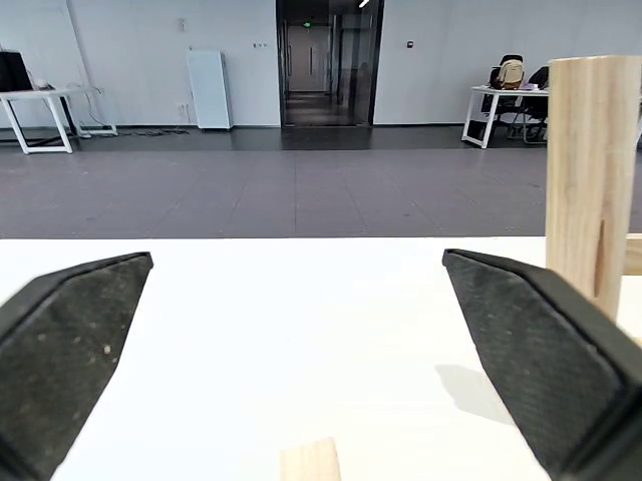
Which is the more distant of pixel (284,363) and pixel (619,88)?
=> Pixel (284,363) lies farther out.
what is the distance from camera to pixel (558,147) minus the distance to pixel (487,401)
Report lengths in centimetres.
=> Depth difference is -5.6 centimetres.
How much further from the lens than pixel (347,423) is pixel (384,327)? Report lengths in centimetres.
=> Around 8.2 centimetres, I think.
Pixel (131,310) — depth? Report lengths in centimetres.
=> Maybe 8.7 centimetres.
